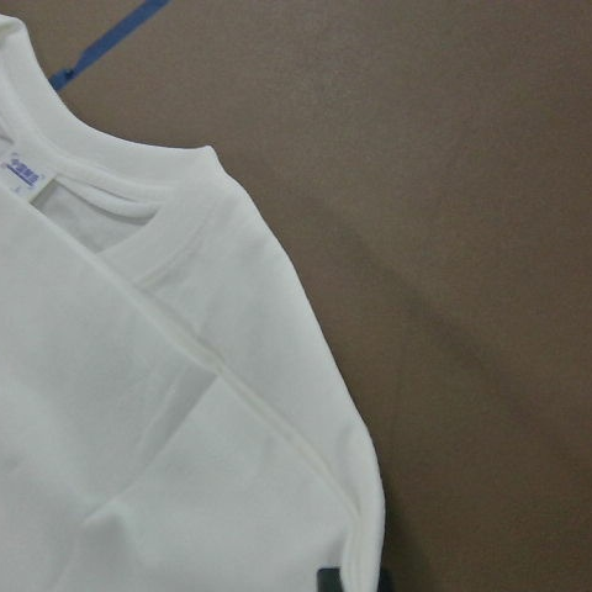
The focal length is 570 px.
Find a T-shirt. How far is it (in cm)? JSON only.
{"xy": [135, 419], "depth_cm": 24.6}
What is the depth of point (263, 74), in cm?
27.5
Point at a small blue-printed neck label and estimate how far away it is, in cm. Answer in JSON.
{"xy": [20, 172], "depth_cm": 29.1}
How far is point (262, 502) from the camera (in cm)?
22.0
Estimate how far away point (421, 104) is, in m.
0.253
